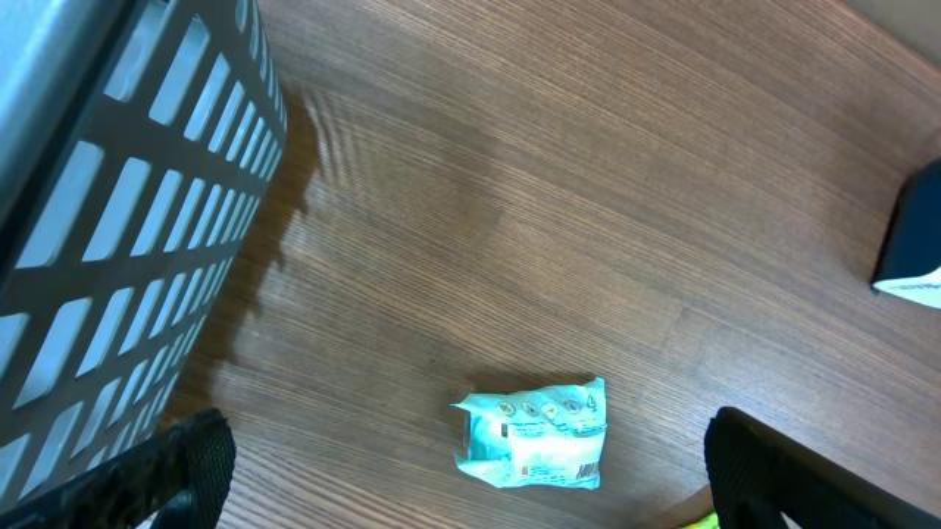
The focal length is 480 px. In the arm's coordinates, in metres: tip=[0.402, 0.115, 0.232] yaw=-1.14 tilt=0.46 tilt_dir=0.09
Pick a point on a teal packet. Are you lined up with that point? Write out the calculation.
Teal packet: at (534, 441)
Spot straight below the gripper: (414, 306)
Error right in the image ≈ 0.077 m
Error up in the image ≈ -0.085 m
Image right, in the arm's axes = (cos(yaw), sin(yaw)) = (cos(-1.14), sin(-1.14)) = (0.418, -0.909)
Image up, in the arm's axes = (-sin(yaw), cos(yaw)) = (0.909, 0.418)
Move = error right * image right + error up * image up = 0.077 * (0.418, -0.909) + (-0.085) * (0.909, 0.418) = (-0.045, -0.106) m
Goal = tip + move = (0.402, 0.115) + (-0.045, -0.106) = (0.357, 0.009) m
Distance to move = sqrt((-0.045)^2 + (-0.106)^2) = 0.115 m
Lined up (within 0.02 m)? 0.115 >= 0.02, so no
